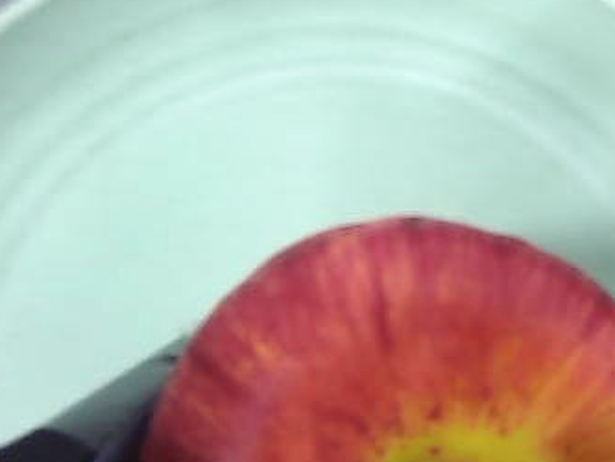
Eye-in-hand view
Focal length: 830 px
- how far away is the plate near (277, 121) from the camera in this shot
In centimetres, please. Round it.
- 19 centimetres.
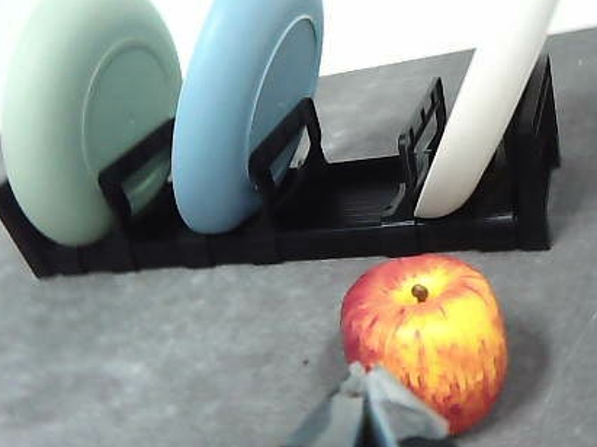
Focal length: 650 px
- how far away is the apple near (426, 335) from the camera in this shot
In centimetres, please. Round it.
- 24 centimetres.
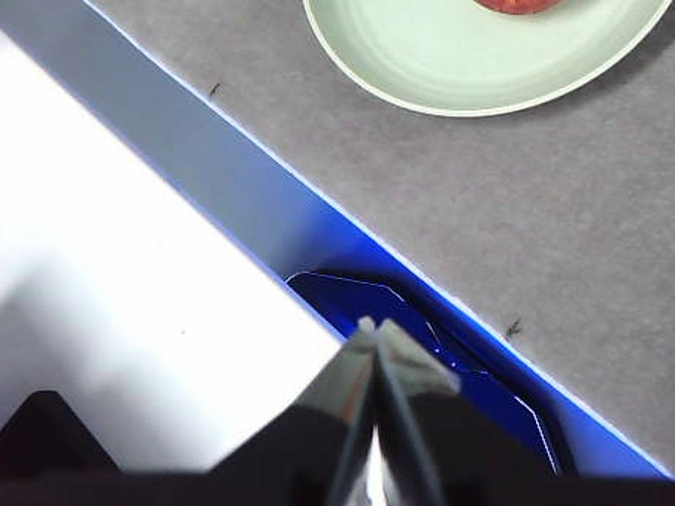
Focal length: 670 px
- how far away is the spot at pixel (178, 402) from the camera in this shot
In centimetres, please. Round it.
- 37 centimetres.
